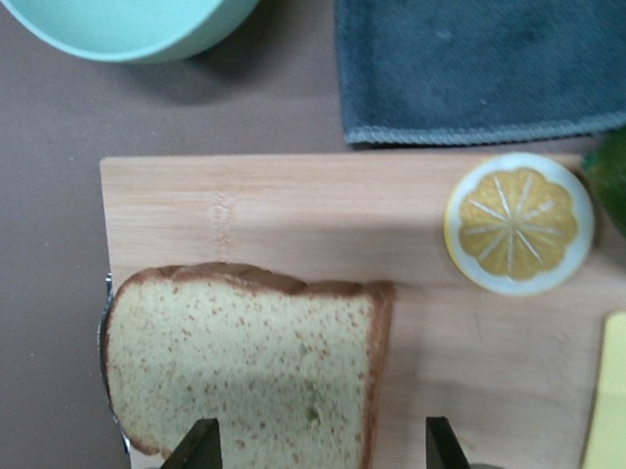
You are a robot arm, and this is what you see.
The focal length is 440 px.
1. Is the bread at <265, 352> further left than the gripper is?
Yes
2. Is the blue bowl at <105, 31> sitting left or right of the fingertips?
Left
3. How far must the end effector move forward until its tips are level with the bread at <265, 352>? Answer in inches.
Approx. 1.8 inches
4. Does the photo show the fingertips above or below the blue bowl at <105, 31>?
Below
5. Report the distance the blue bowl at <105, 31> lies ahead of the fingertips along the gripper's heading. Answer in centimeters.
Approx. 4.7 centimeters
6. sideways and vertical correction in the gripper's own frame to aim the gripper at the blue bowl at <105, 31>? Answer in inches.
3.9 inches left / 6.4 inches up
